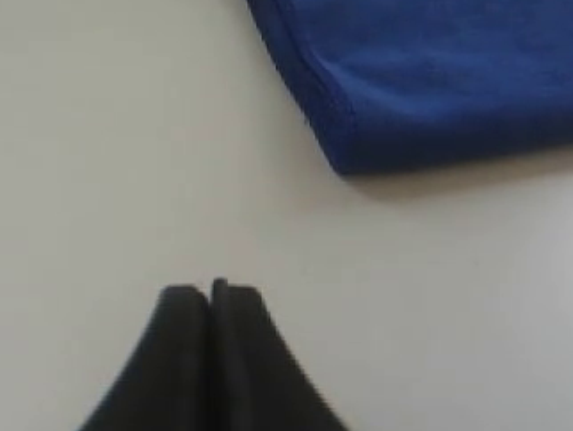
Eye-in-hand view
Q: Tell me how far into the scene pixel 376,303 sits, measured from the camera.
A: 26.4 cm
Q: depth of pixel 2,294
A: 25.3 cm
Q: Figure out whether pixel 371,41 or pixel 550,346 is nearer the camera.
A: Pixel 550,346
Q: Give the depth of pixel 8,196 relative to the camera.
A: 27.9 cm
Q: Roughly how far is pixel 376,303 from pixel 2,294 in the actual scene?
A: 10.9 cm
